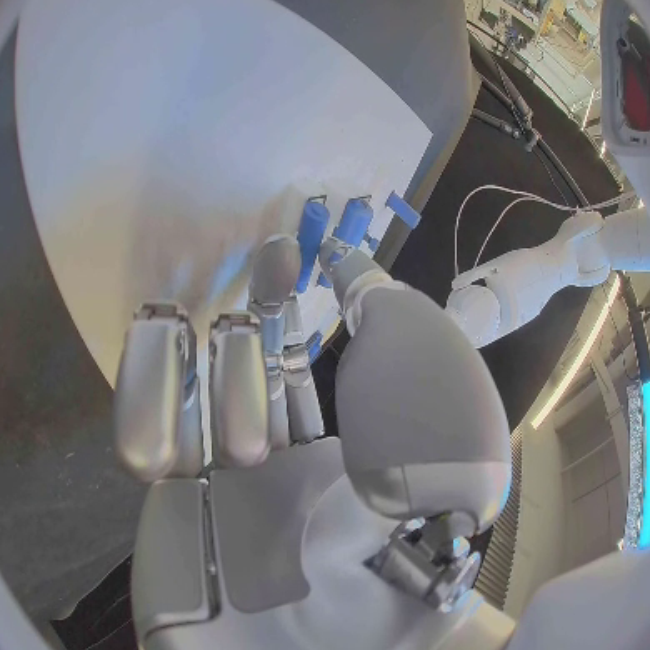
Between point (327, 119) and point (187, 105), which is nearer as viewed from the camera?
point (187, 105)

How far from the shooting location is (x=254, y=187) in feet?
0.29

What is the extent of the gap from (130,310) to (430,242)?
824 mm

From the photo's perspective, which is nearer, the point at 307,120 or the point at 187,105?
the point at 187,105

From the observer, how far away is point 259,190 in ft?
0.30

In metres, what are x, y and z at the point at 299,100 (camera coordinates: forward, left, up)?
(0.076, 0.011, 0.076)

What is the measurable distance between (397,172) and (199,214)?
0.736ft

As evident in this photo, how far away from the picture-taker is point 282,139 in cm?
8.4

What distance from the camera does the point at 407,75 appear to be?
12.2 centimetres

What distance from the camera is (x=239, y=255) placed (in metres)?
0.11

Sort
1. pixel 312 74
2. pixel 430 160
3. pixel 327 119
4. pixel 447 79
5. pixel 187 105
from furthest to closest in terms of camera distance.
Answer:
1. pixel 430 160
2. pixel 447 79
3. pixel 327 119
4. pixel 312 74
5. pixel 187 105

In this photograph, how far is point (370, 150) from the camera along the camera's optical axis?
0.15m

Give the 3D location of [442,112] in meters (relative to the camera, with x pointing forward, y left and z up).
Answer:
(0.237, -0.170, 0.242)

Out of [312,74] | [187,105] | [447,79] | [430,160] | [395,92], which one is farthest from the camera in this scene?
[430,160]

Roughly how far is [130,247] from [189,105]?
4.2 cm

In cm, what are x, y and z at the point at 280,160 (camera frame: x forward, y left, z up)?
(9.1, 2.1, 6.0)

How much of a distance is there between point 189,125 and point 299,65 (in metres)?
0.05

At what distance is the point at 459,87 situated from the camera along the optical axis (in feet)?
0.76

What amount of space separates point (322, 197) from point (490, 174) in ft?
2.40

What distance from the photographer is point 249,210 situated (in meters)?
0.10

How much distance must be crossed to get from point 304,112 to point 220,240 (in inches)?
2.38

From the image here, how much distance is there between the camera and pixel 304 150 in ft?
0.32

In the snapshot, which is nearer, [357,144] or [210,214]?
[210,214]
